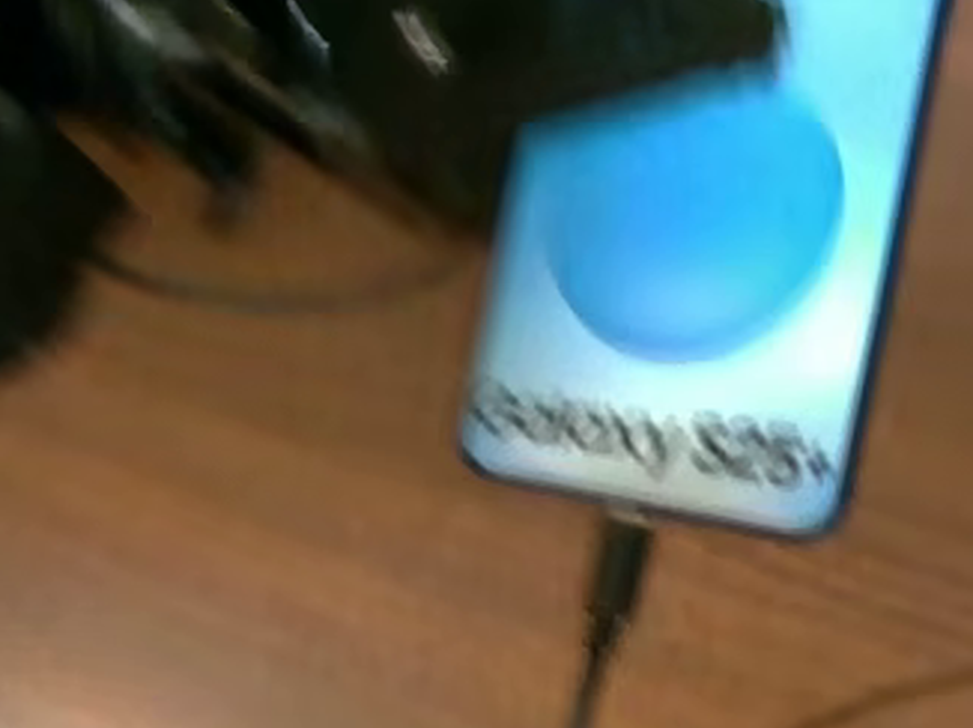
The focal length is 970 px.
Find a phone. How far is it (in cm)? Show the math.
Position in the image: (702, 219)
Edge pixels: (516, 164), (897, 240)
Apparent span = √((897 − 516)² + (240 − 164)²) = 389 px
Actual span ≈ 7.4 cm
Distance = focal length × actual span / apparent span = 970 × 7.4 / 389 = 18.5 cm
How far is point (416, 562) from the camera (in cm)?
44.6
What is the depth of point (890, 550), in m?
0.385
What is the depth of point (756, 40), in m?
0.171
